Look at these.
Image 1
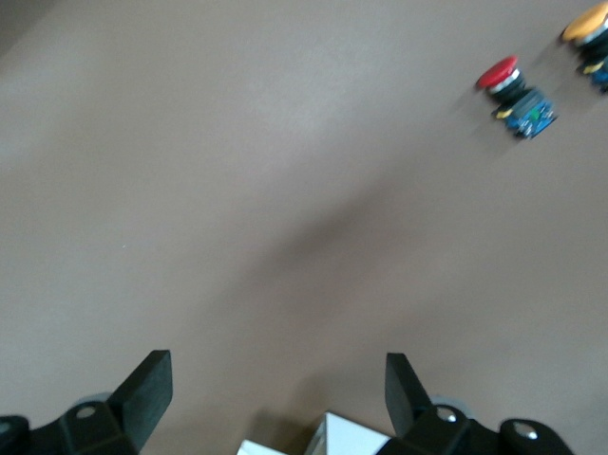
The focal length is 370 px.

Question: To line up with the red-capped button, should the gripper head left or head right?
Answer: right

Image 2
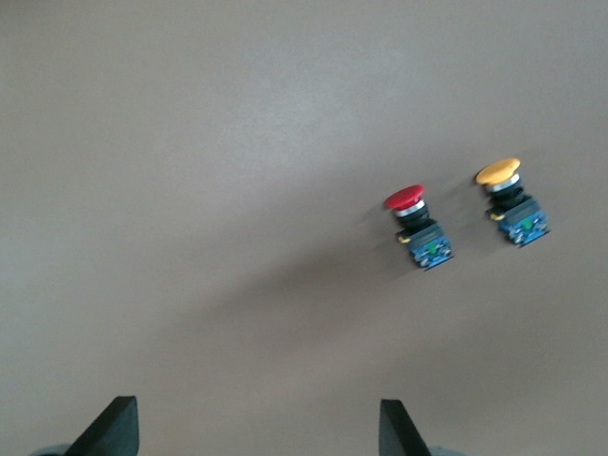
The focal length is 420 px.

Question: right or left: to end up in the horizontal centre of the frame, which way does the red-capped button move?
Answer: left

